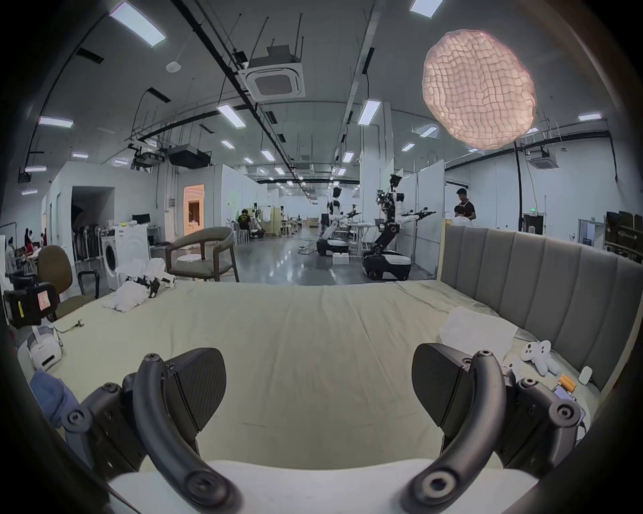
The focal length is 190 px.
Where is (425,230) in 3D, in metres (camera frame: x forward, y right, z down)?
(2.887, 1.752, -0.462)

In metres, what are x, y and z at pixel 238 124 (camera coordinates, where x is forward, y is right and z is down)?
(3.890, -2.183, -3.495)

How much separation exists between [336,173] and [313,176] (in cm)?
99.3

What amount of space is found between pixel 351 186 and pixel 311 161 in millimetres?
2139

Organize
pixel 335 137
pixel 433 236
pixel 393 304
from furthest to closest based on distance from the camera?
pixel 335 137
pixel 433 236
pixel 393 304

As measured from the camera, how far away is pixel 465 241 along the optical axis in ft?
2.63

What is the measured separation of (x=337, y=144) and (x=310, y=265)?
5757 millimetres

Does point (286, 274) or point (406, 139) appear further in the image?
point (406, 139)

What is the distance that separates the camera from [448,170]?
23.134ft

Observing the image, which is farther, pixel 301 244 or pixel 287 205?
pixel 287 205

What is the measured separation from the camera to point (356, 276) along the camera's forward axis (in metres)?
2.85

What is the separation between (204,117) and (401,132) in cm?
654.1

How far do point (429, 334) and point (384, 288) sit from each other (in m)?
0.43

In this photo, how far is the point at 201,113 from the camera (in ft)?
13.73

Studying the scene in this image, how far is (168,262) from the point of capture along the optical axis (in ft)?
4.38

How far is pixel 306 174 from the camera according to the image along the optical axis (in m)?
7.75

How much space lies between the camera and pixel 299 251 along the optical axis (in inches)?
191.82

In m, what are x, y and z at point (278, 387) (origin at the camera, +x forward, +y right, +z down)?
(0.344, -0.094, 0.282)

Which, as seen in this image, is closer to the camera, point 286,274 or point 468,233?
point 468,233

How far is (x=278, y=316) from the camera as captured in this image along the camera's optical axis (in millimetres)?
664

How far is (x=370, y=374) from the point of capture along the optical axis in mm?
387

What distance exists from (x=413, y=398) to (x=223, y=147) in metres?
8.73

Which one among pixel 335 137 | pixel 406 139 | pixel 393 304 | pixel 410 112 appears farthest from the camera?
pixel 335 137
